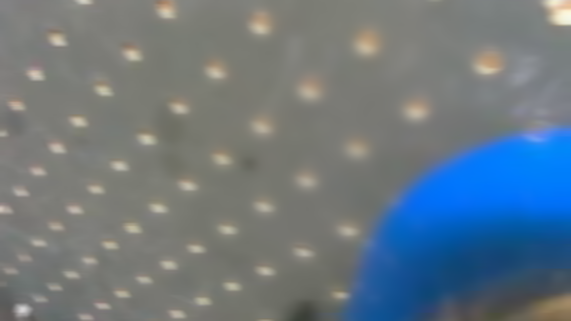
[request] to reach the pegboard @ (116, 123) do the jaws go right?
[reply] no
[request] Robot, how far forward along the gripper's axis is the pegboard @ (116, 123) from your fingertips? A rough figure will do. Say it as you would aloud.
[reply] sixty millimetres
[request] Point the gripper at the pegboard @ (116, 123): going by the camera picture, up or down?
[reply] up
